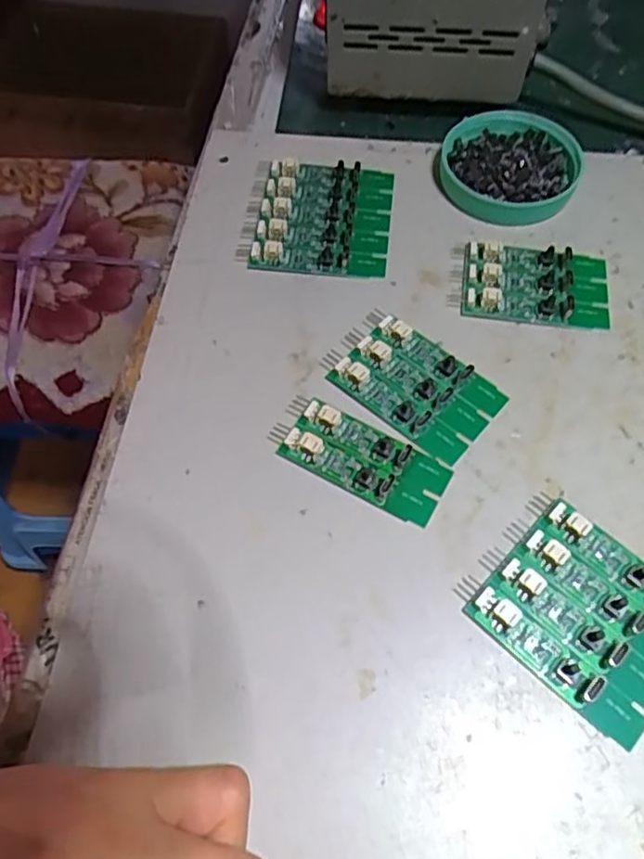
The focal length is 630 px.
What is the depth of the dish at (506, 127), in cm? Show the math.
Edge pixels: (438, 167), (583, 167)
Physical span ≈ 7.0 cm
Span in the image = 583 - 438 = 145 px
Depth = focal length * physical span / span in the image = 630 * 7.0 / 145 = 30.4 cm
